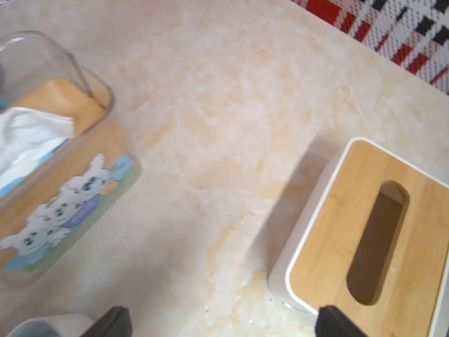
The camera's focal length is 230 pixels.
From the wrist camera view, how far is the wooden lid seen at (395, 241) from the fingertips in metres? -> 0.192 m
